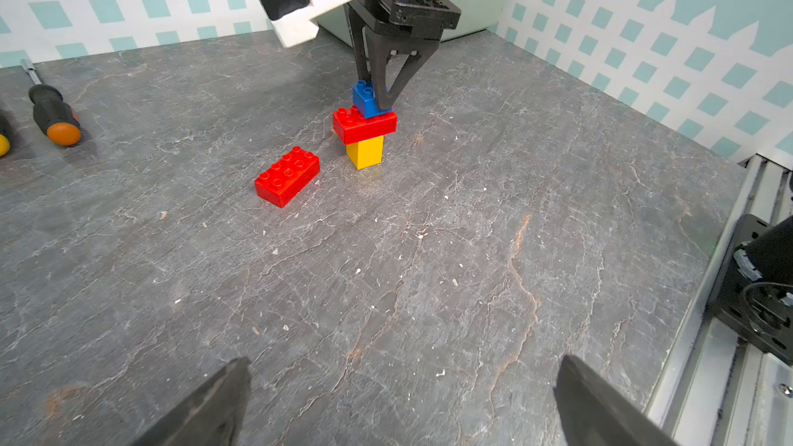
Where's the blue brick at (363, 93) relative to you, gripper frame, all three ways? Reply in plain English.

1.5 inches to the left, 1.7 inches up and 10.3 inches forward to get there.

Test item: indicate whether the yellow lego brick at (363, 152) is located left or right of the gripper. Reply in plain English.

Going by the photo, left.

